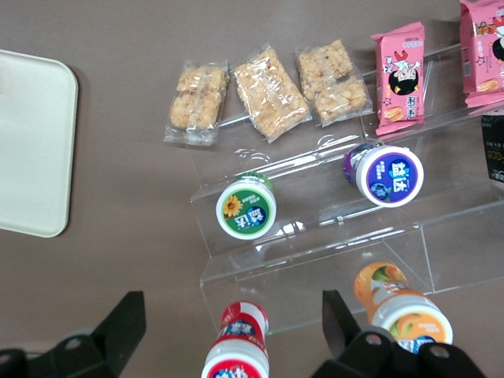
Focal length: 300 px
What's the actual width across the purple blue-lidded canister at column 386, row 172?
[a] 11.4 centimeters
[b] 5.3 centimeters
Answer:
[b]
